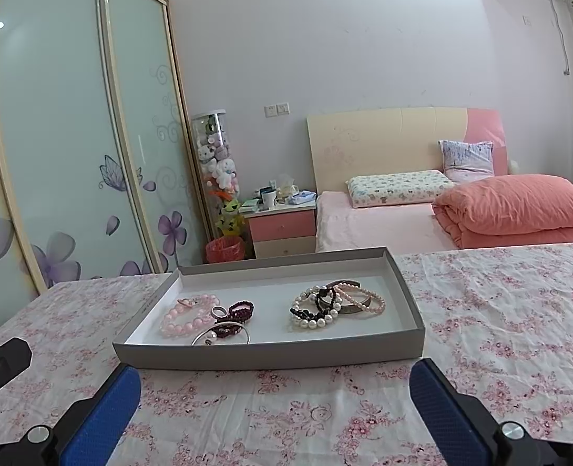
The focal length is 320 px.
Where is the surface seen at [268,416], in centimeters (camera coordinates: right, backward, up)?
(-1.4, -23.8, -15.2)

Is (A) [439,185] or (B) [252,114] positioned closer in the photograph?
(A) [439,185]

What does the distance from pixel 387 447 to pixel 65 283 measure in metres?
0.746

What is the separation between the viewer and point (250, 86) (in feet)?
7.233

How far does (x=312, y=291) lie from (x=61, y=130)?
1315 mm

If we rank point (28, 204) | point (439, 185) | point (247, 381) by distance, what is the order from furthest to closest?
point (439, 185), point (28, 204), point (247, 381)

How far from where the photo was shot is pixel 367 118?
6.994 ft

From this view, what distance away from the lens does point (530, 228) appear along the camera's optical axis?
991 mm

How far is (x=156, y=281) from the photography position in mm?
556

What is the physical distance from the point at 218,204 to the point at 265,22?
1421 millimetres

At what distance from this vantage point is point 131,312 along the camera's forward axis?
0.454m

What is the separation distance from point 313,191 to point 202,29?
1.548m

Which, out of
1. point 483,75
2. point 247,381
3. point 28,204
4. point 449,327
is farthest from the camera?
point 483,75

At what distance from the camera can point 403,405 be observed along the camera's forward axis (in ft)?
0.738

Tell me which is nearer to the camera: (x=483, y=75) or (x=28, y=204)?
(x=28, y=204)

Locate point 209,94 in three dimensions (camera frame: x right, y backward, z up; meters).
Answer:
(-0.565, -2.248, 1.057)

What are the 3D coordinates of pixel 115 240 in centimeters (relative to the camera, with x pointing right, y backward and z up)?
(-83.4, -143.9, -1.7)

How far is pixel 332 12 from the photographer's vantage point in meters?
1.955

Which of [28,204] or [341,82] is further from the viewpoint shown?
[341,82]

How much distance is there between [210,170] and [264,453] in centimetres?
217.1

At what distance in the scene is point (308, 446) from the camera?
203mm

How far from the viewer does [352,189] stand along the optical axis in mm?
1973

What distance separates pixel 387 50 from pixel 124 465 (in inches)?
99.15
